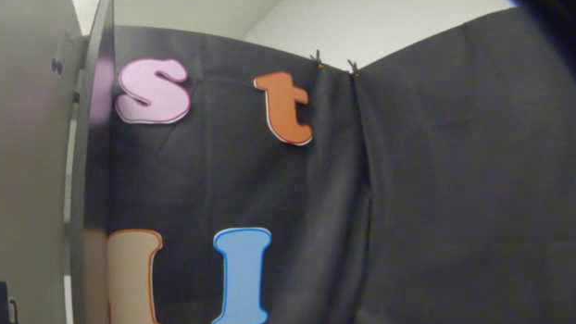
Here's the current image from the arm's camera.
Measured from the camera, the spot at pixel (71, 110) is 10.8 inches away.
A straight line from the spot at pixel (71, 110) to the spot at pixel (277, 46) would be 68.7 inches long.
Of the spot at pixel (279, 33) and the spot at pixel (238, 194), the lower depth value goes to the spot at pixel (238, 194).
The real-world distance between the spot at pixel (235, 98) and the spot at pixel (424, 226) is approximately 27.1 inches.
